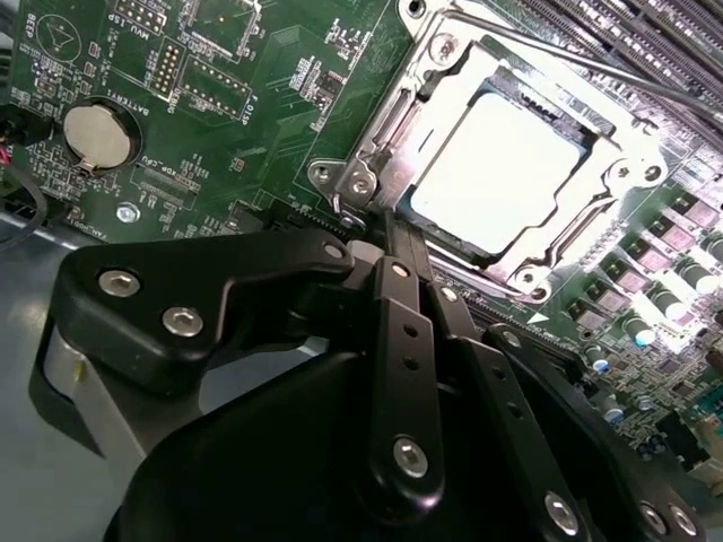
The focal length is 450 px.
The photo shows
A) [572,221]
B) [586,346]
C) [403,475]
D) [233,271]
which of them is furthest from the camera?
[586,346]

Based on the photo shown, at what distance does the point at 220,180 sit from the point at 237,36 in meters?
0.045

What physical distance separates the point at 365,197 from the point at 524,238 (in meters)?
0.057

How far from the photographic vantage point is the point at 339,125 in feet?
0.466

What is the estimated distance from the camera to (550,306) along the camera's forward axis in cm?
17.7

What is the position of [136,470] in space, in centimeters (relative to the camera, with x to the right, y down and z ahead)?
(-3.0, 2.7, 5.9)

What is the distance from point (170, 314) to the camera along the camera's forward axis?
2.87 inches

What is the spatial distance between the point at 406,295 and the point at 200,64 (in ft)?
0.306

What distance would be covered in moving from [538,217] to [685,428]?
133 mm

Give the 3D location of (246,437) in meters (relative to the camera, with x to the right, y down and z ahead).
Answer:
(-0.016, 0.025, 0.065)

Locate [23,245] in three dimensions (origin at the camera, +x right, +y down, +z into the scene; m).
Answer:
(-0.112, -0.007, 0.147)

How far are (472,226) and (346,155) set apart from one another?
0.159 feet

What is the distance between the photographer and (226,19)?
0.127 metres

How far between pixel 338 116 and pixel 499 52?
0.051 m

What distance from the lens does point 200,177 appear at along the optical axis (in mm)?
151

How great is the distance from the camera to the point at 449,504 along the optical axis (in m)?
0.068

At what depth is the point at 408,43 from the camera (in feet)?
0.425

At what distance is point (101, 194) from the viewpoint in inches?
6.09

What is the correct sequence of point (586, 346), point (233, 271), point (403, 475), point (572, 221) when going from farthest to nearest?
1. point (586, 346)
2. point (572, 221)
3. point (233, 271)
4. point (403, 475)

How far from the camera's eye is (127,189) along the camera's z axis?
0.153 metres

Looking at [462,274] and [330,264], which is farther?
[462,274]

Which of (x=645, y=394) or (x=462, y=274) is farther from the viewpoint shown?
(x=645, y=394)
